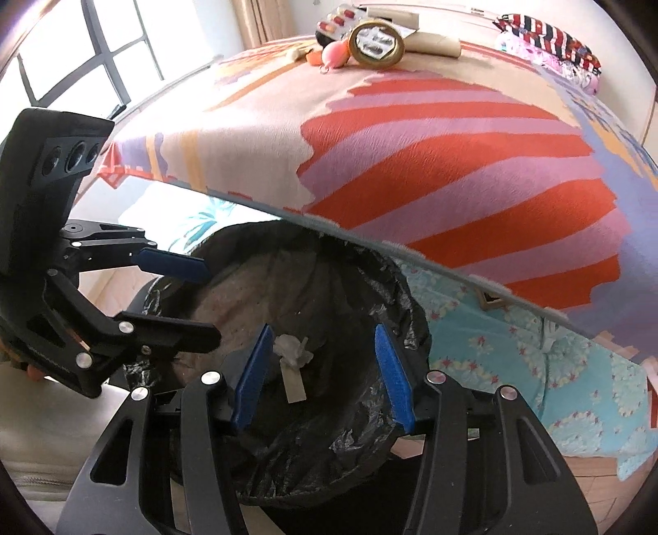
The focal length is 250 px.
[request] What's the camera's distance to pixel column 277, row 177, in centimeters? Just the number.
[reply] 14.2
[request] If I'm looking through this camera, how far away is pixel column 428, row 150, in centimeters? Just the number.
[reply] 9.4
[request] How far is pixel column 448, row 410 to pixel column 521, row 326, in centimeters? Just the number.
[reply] 33.9
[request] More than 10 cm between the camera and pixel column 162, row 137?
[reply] Yes
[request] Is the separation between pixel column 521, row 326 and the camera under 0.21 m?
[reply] No
